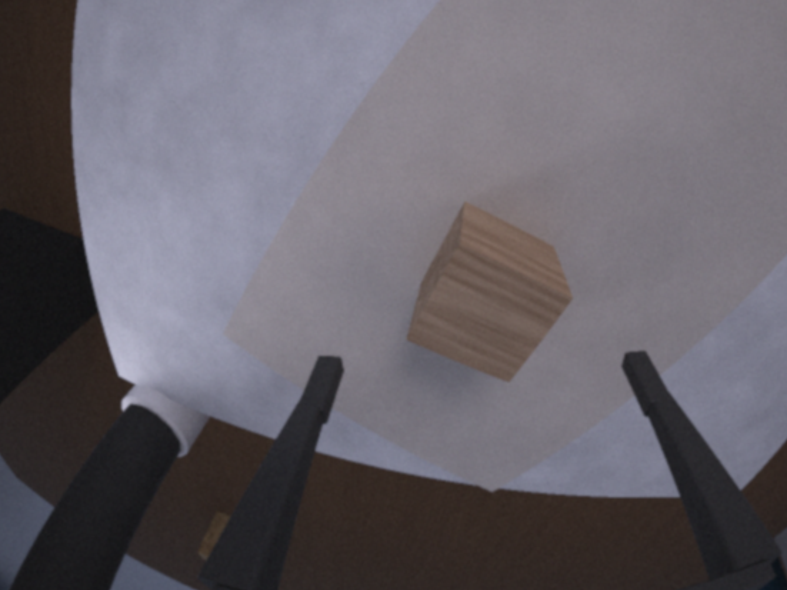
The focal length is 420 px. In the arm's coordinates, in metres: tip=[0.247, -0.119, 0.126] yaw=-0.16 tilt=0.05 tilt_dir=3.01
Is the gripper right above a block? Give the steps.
Block: at (489, 295)
Going straight down, the gripper lands at: (485, 302)
Gap right in the picture ~ 0.001 m
Gap up in the picture ~ 0.004 m
Picture right, in the arm's axes = (cos(yaw), sin(yaw)) = (cos(-0.16), sin(-0.16)) = (0.987, -0.159)
Picture up, in the arm's axes = (-sin(yaw), cos(yaw)) = (0.159, 0.987)
Move = gap right * picture right + gap up * picture up = 0.001 * (0.987, -0.159) + 0.004 * (0.159, 0.987) = (0.002, 0.004) m
Goal = tip + move = (0.247, -0.119) + (0.002, 0.004) = (0.249, -0.115) m
Distance to move = sqrt(0.002**2 + 0.004**2) = 0.004 m
Lined up (within 0.02 m)? 0.004 < 0.02, so yes
